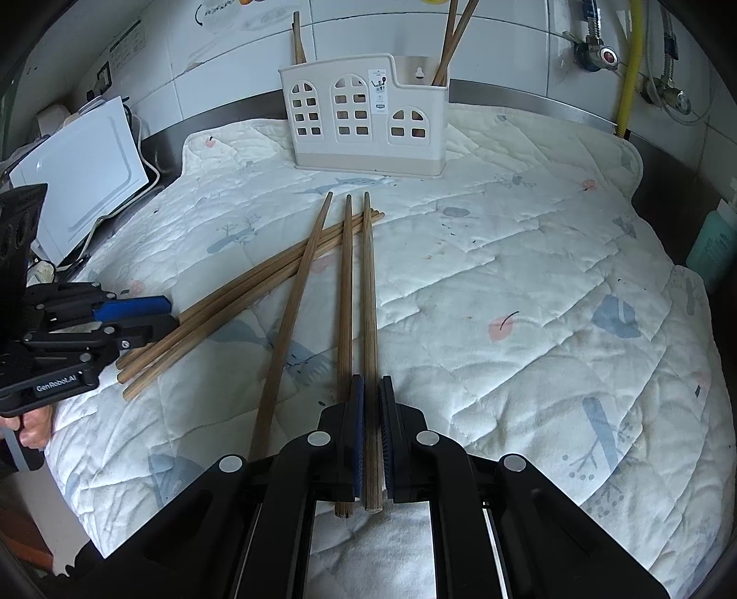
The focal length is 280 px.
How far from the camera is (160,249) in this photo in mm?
235

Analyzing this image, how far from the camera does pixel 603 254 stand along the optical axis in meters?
0.182

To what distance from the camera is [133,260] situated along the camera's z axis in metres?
0.232

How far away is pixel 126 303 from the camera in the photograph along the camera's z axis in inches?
5.54

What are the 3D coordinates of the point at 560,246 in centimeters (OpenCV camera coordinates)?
(16.0, -5.5, 19.1)

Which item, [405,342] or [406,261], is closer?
[405,342]

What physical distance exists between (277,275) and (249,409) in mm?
91

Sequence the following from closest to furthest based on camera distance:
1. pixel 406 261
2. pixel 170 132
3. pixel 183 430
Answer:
pixel 183 430, pixel 406 261, pixel 170 132

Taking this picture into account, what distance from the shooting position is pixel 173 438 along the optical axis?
112 millimetres

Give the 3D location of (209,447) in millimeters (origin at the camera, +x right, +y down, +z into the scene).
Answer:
(-76, 64, 110)

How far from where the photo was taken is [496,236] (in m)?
0.203

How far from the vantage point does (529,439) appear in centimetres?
10.2

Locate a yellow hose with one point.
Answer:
[632,69]

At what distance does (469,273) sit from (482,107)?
0.266m

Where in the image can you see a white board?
(83,180)

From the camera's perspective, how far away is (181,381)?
135 millimetres

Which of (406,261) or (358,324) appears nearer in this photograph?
(358,324)

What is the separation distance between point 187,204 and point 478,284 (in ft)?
1.191

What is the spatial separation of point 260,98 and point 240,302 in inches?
15.47
